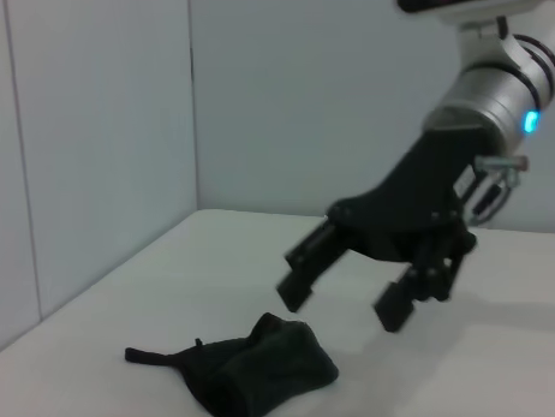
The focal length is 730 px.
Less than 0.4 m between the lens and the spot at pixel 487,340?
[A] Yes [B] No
B

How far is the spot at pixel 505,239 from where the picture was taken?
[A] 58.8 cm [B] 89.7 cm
B

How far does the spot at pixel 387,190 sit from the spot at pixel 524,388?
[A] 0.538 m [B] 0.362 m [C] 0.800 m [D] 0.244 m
D

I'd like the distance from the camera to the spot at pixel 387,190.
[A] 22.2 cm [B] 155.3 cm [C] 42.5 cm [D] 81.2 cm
C

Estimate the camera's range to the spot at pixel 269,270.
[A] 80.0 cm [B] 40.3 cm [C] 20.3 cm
A

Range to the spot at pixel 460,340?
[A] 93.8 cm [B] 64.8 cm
B

